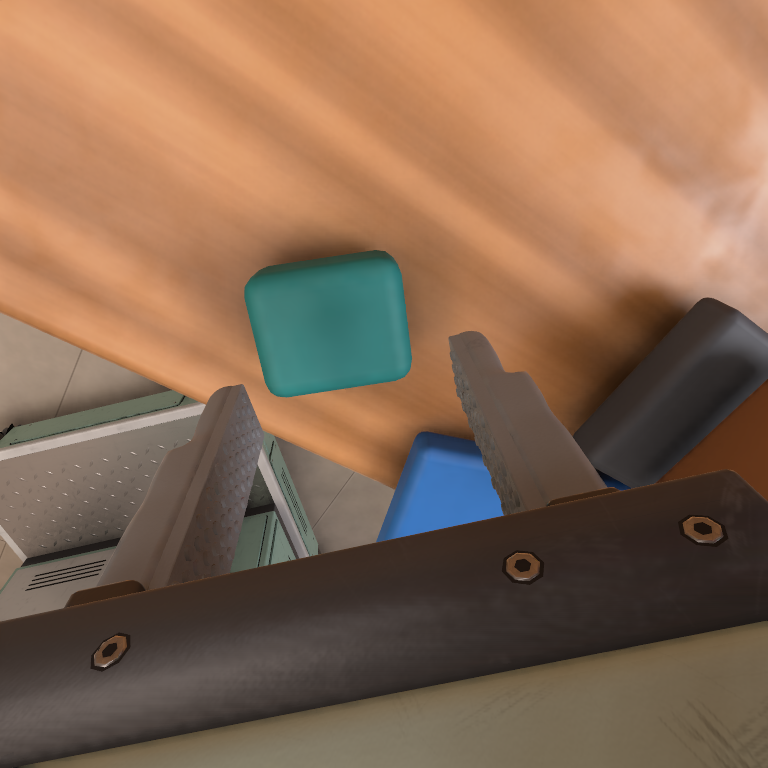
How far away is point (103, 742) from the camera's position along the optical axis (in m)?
0.050

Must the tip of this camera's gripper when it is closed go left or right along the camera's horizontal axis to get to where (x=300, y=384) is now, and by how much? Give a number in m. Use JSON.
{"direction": "left", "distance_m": 0.023}

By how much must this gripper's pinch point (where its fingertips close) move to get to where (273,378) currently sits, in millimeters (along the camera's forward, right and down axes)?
(39, -33, -3)

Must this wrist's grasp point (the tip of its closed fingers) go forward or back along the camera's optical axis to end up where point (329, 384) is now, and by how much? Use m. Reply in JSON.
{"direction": "forward", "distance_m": 0.041}

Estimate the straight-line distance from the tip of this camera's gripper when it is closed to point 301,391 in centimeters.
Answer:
4.8

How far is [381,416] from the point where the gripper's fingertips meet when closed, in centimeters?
10.1

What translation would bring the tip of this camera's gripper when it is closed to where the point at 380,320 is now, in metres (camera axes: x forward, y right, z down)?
(0.032, 0.008, -0.025)

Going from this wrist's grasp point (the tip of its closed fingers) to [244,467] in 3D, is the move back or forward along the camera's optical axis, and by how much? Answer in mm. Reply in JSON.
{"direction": "back", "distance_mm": 20}

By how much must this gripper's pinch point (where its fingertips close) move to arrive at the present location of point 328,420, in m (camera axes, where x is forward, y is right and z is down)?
(0.099, -0.018, 0.017)

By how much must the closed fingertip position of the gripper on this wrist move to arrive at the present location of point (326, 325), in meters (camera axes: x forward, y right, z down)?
(0.032, -0.012, -0.023)

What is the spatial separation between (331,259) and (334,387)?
0.050m

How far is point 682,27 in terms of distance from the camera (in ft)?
0.594

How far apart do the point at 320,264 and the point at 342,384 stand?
4.6cm

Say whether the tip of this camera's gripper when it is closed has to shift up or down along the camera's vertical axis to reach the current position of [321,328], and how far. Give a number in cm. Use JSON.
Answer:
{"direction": "up", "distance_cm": 2.2}

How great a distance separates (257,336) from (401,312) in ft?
0.180

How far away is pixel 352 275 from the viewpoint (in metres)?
0.179

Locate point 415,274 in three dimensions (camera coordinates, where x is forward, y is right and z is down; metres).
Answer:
(0.218, 0.014, -0.048)

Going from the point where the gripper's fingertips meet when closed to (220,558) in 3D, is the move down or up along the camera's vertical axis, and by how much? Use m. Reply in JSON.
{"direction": "down", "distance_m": 0.037}

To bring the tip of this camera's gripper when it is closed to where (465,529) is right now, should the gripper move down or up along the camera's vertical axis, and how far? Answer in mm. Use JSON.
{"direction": "down", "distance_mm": 18}

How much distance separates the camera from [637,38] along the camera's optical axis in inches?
7.15
